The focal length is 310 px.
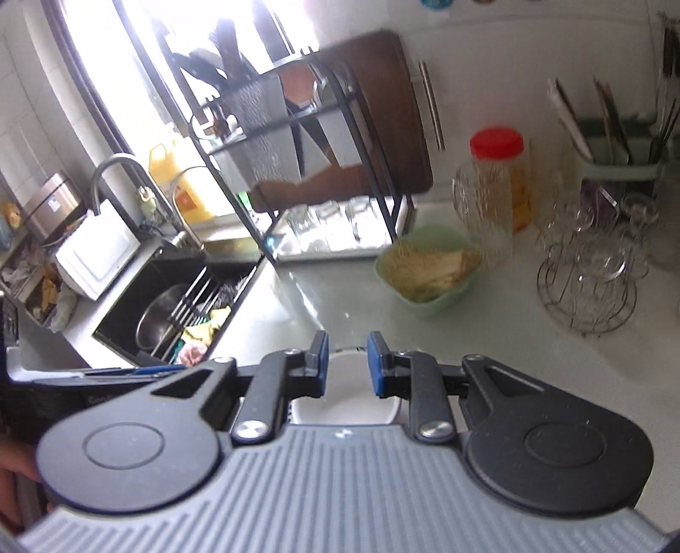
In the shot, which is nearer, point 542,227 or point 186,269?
point 542,227

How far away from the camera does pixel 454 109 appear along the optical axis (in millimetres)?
466

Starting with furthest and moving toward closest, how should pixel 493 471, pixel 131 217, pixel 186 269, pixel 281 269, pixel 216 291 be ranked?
pixel 131 217 → pixel 186 269 → pixel 216 291 → pixel 281 269 → pixel 493 471

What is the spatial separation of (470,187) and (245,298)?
484mm

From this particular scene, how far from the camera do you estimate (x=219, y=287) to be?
86.1cm

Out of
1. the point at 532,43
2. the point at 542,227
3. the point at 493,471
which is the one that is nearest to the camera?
the point at 493,471

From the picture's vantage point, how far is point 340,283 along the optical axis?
569mm

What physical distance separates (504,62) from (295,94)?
0.337 m

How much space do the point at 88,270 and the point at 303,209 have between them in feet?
3.119

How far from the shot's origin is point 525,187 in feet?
1.466

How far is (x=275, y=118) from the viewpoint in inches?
16.98

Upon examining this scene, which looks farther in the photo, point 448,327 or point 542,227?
point 542,227

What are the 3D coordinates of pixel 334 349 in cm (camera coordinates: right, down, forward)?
(-1.4, 13.5, 46.5)

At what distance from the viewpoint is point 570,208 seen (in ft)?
1.062

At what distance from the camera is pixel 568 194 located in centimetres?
33.2

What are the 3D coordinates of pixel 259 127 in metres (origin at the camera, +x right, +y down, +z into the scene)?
(-0.132, -0.209, 0.449)

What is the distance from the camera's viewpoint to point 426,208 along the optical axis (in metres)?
0.641

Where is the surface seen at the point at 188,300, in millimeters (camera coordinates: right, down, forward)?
(-426, 109, 784)

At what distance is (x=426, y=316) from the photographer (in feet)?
1.442

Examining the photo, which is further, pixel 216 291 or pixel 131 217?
pixel 131 217

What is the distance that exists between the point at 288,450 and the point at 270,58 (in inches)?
25.87

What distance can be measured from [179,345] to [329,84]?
708 mm

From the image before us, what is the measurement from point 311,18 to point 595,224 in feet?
1.819
